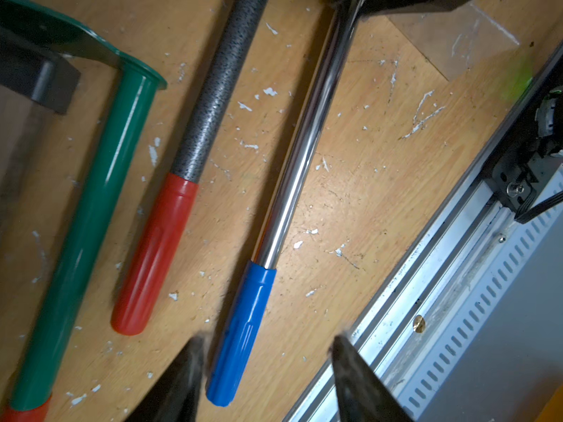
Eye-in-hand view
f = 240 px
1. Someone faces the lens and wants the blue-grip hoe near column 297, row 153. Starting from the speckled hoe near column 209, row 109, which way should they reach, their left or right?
left
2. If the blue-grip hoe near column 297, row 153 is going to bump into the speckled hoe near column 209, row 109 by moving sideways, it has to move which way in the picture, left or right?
left
